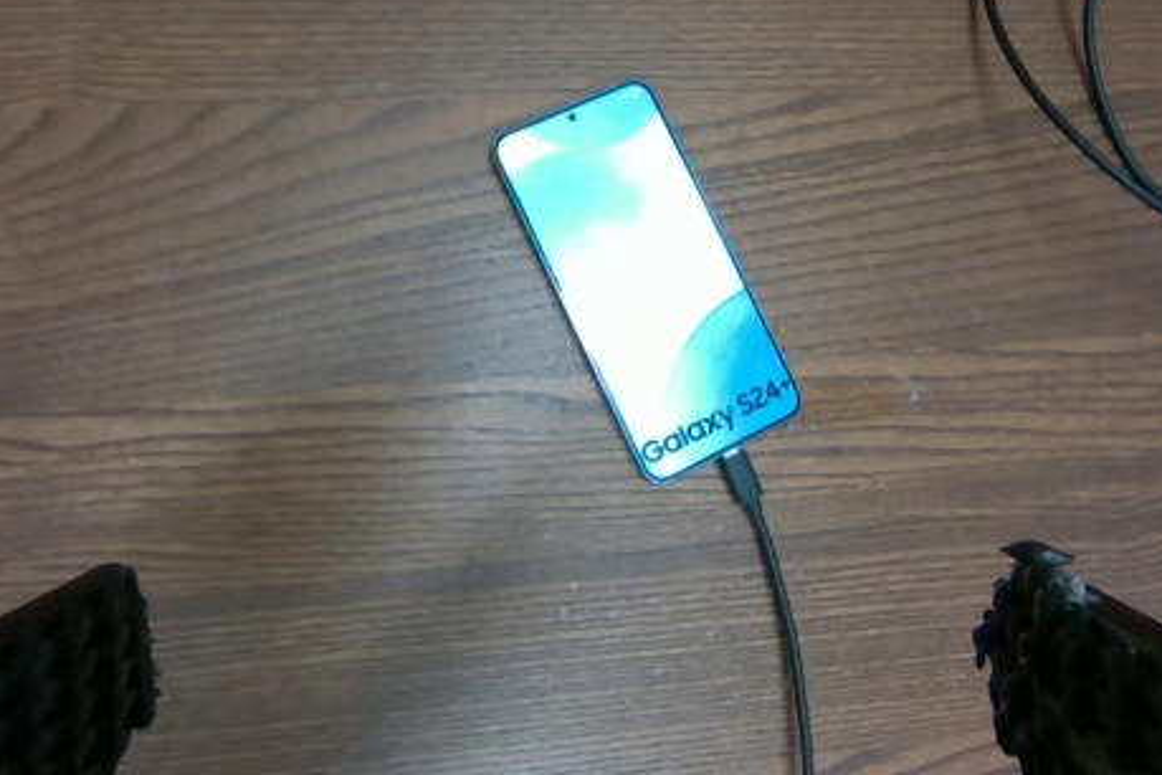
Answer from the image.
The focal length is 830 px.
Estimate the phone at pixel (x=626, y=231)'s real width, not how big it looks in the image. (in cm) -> 7.5 cm
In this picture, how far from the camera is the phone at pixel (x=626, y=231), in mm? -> 343 mm
